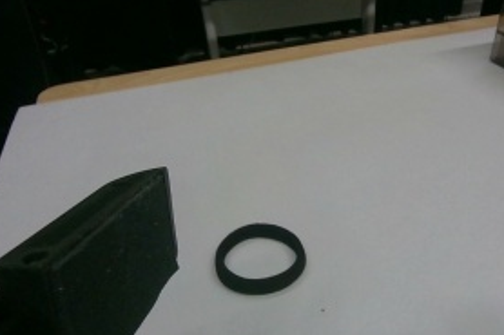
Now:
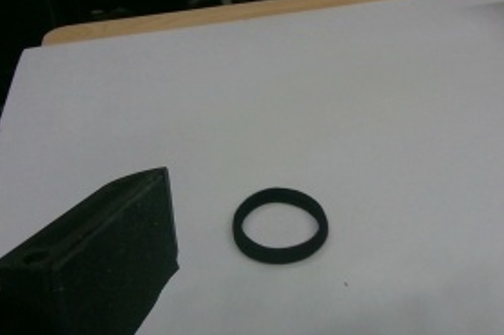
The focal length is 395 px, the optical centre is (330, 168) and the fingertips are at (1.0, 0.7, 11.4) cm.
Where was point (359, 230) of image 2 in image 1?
[336, 260]
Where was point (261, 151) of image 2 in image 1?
[243, 190]
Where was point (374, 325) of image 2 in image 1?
out of view
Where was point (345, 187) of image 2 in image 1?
[322, 221]
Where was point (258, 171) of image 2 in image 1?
[240, 209]
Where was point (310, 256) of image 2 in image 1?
[288, 286]
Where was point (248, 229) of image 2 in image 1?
[229, 263]
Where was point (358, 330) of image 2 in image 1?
out of view
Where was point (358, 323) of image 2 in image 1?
out of view
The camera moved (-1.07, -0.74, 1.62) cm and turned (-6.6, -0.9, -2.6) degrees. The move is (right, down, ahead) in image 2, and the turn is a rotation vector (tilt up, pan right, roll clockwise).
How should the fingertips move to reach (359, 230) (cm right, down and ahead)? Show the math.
Match in image 1: (336, 260)
Lens distortion: small
With the camera's turn undone = (336, 260) rotated by (6.6, 0.9, 2.6) degrees = (339, 213)
Parallax in x = 339 − 359 = -20 px
Pixels from centre = 339 − 330 = 9 px
Depth = (focal length × move right − pixels from centre × move ahead) ÷ parallax = (395 × (-1.07) − 9 × 1.62) ÷ (-20) = (-422.65 − 14.58) ÷ (-20) = -437.23 ÷ (-20) = 21.9 cm
Right of the camera = (x − centre x) × depth ÷ focal length = (359 − 330) × 21.9 ÷ 395 = 1.6 cm
Down from the camera = (y − centre y) × depth ÷ focal length = (230 − 168) × 21.9 ÷ 395 = 3.4 cm
From the fingertips = (right, down, depth) − fingertips = (1.6, 3.4, 21.9) − (1.0, 0.7, 11.4) = (0.6, 2.7, 10.5) cm
If I closed now, would that point be between the fingertips? no
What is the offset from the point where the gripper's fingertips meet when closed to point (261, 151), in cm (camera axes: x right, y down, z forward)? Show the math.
Match in image 1: (243, 190)
Lens distortion: small
With the camera's turn undone = (243, 190) rotated by (6.6, 0.9, 2.6) degrees = (250, 141)
Parallax in x = 250 − 261 = -11 px
Pixels from centre = 250 − 330 = -80 px
Depth = (focal length × move right − pixels from centre × move ahead) ÷ parallax = (395 × (-1.07) − (-80) × 1.62) ÷ (-11) = (-422.65 − (-129.6)) ÷ (-11) = -293.05 ÷ (-11) = 26.6 cm
Right of the camera = (x − centre x) × depth ÷ focal length = (261 − 330) × 26.6 ÷ 395 = -4.6 cm
Down from the camera = (y − centre y) × depth ÷ focal length = (151 − 168) × 26.6 ÷ 395 = -1.1 cm
From the fingertips = (right, down, depth) − fingertips = (-4.6, -1.1, 26.6) − (1.0, 0.7, 11.4) = (-5.6, -1.8, 15.2) cm
If I closed now, would that point be between the fingertips? no
